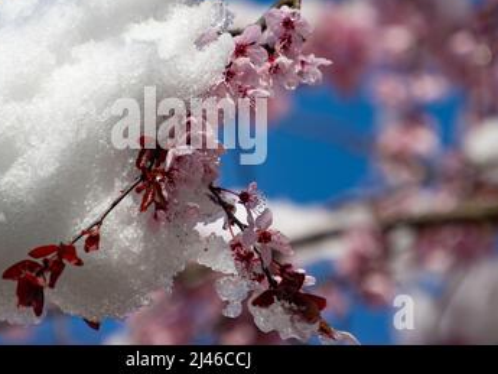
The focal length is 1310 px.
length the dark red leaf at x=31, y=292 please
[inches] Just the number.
0.8

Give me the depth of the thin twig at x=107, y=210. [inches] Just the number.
25.5

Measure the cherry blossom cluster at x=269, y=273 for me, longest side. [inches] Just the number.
3.6

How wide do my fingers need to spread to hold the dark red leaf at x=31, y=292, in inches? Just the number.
0.5

